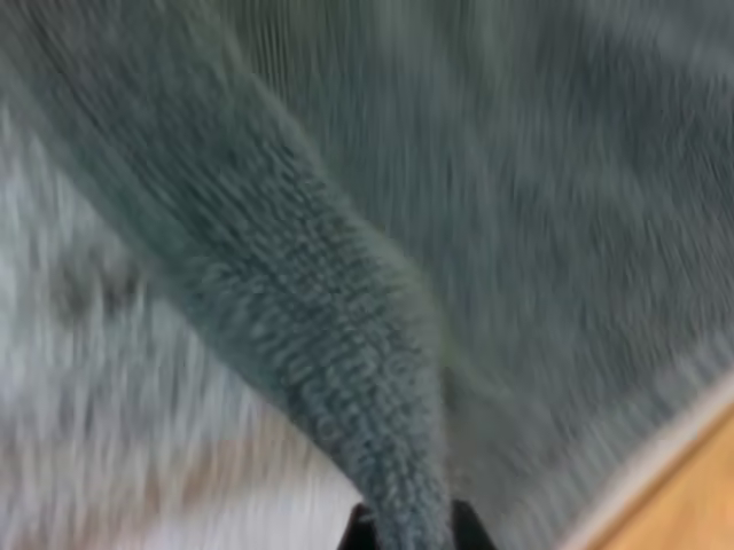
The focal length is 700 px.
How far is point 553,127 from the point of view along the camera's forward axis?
159 mm

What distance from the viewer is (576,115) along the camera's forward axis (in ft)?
0.532

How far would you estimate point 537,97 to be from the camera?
6.17 inches
